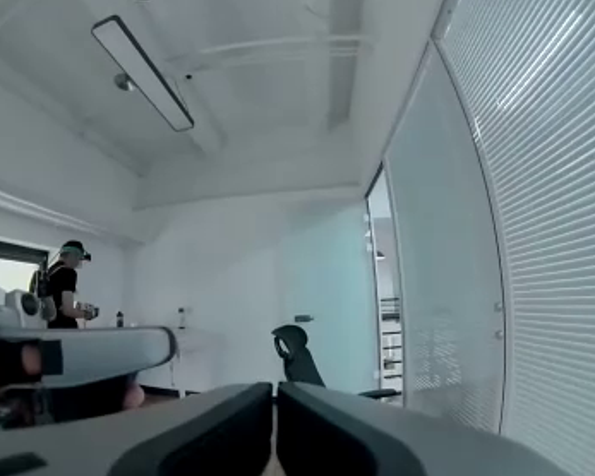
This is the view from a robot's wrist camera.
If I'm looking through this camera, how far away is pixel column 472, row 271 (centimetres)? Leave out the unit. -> 97.4
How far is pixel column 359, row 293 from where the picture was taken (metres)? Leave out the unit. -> 2.882
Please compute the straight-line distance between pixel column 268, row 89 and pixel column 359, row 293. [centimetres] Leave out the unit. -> 253.7
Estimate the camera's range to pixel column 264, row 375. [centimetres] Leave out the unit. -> 275.6
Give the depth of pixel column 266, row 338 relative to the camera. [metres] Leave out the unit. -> 2.849
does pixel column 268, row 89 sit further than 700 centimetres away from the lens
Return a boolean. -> false
